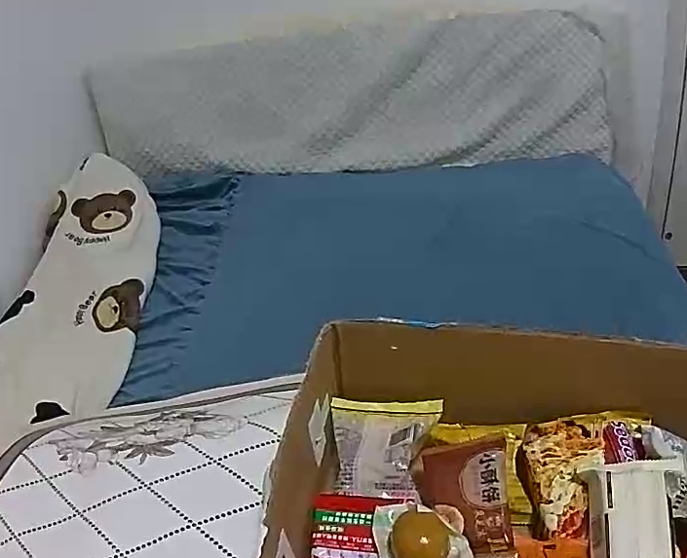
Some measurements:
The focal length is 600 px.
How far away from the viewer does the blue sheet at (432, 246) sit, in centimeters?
132.8 cm
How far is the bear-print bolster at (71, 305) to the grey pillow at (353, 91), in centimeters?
91.3 cm
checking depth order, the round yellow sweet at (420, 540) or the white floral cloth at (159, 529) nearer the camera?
the round yellow sweet
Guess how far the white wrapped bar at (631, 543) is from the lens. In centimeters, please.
31.3 cm
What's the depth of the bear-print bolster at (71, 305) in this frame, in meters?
1.211 m
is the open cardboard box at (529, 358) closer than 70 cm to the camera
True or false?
true
